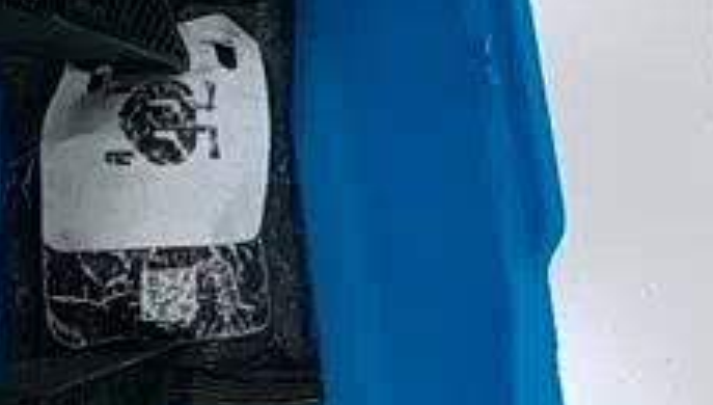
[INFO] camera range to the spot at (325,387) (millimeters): 221
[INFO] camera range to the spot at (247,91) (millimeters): 194
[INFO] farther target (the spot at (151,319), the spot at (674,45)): spot at (674,45)
